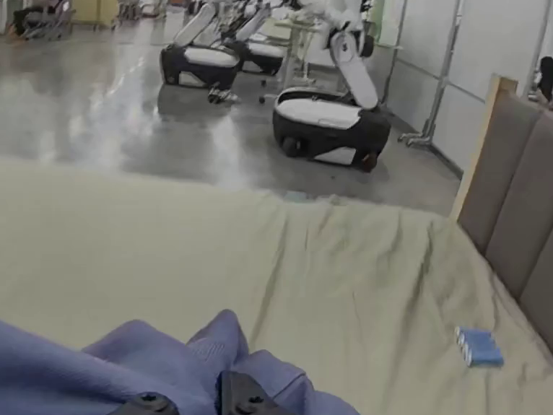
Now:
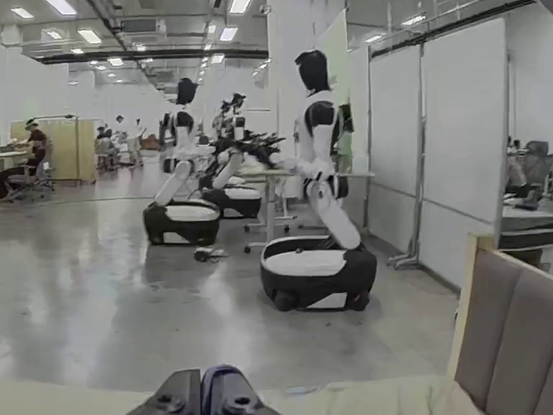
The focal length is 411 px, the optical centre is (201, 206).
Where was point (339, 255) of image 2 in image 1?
[354, 112]
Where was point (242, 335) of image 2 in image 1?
[247, 172]
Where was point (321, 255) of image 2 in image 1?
[336, 108]
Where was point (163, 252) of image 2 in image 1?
[177, 91]
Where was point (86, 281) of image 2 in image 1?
[95, 112]
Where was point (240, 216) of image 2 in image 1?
[259, 71]
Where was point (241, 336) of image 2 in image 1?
[245, 173]
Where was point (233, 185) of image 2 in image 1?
[256, 40]
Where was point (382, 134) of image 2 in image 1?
[416, 11]
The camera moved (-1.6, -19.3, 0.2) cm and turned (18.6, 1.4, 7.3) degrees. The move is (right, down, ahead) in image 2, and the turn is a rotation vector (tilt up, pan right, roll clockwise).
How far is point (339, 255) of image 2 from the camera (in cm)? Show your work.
Match in image 1: (354, 112)
Lens distortion: too large to triangulate
Estimated depth: about 235.3 cm
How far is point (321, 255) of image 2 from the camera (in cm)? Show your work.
Match in image 1: (336, 108)
Lens distortion: too large to triangulate
Estimated depth: about 238.9 cm
